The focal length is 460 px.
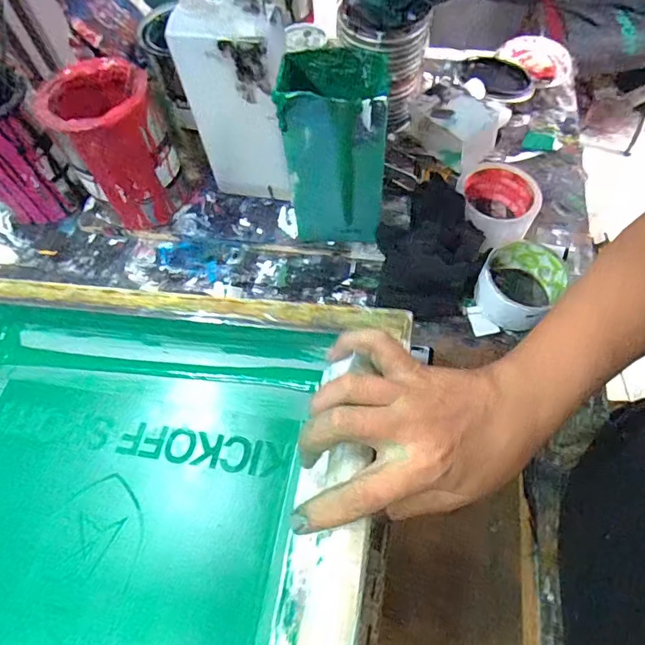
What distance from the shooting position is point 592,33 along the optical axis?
4.412ft

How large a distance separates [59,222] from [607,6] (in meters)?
1.587

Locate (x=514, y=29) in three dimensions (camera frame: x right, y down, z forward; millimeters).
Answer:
(628, -958, 1490)

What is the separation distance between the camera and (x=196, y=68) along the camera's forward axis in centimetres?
42.9

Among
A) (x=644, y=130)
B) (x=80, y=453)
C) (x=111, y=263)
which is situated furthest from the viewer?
(x=644, y=130)

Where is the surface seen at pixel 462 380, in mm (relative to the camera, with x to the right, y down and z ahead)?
(89, 37, 291)

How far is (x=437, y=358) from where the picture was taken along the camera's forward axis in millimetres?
470

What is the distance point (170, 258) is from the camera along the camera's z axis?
0.550 meters

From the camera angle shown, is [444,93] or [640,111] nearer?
[444,93]

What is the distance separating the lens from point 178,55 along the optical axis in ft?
1.384

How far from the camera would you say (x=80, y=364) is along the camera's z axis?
1.530 feet

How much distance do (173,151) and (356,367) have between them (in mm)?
365

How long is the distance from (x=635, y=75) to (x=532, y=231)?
143.5cm

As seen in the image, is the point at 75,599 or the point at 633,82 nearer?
the point at 75,599

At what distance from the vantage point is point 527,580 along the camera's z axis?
14.75 inches

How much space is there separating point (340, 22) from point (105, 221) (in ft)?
1.170

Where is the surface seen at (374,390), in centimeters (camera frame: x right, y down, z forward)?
(3.1, 3.9, 26.8)

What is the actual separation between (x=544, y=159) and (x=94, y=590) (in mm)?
666

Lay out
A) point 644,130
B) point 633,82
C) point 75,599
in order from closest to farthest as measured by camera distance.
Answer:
point 75,599, point 633,82, point 644,130

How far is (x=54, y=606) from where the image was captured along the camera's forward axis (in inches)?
14.41

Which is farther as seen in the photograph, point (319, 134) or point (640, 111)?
point (640, 111)

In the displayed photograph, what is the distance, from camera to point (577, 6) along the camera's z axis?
1323mm

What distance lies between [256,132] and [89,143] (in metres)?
0.160
